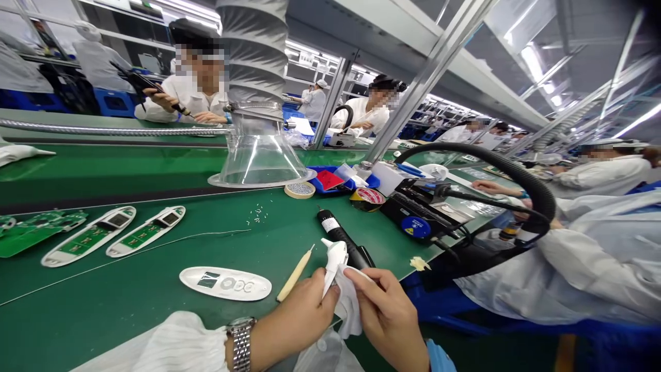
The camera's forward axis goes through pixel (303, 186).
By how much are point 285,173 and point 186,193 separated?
13.02 inches

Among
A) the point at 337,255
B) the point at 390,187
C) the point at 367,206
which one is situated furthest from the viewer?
the point at 390,187

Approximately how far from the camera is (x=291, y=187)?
457mm

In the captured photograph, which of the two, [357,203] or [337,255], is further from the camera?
[357,203]

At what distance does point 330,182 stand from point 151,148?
2.892 ft

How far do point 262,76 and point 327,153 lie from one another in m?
0.804

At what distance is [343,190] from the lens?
1.442 ft

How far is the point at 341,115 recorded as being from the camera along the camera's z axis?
1.261 m

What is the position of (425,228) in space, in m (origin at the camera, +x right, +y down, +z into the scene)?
(0.264, 0.120, 0.351)

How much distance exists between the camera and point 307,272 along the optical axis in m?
0.264

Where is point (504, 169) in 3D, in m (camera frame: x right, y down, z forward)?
(0.429, -0.050, 0.345)

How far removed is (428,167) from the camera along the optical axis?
58.9cm

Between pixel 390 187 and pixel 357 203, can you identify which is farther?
pixel 390 187

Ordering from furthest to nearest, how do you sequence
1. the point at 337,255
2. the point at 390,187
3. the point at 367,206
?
the point at 390,187 > the point at 367,206 > the point at 337,255

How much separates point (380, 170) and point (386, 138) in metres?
0.133

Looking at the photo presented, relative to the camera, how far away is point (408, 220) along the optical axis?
1.250 feet

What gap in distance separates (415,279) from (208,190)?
1.121 m

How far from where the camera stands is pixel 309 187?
464 millimetres

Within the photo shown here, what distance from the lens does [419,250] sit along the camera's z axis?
36.3 centimetres

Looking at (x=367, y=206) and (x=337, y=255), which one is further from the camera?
(x=367, y=206)

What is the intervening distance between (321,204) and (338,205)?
50 millimetres

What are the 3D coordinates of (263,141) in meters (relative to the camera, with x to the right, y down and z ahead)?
(-0.062, -0.090, 0.243)

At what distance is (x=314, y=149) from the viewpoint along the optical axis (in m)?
0.853
